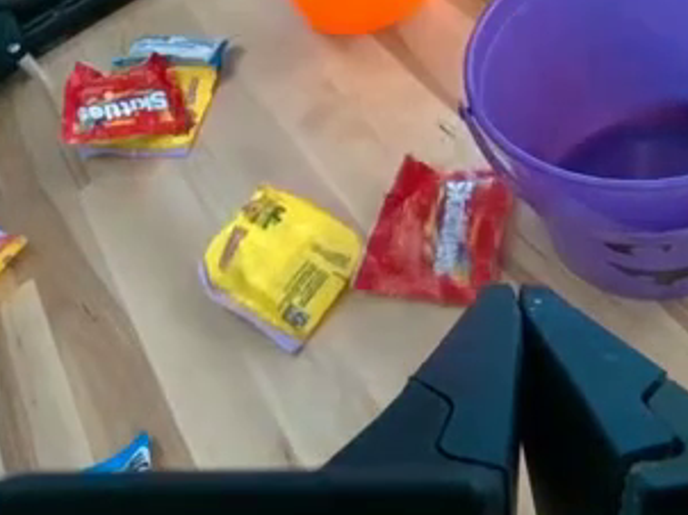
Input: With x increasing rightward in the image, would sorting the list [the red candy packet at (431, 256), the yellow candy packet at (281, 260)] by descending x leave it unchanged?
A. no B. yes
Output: B.
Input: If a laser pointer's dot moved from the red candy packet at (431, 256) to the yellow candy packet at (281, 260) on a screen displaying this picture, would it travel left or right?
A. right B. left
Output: B.
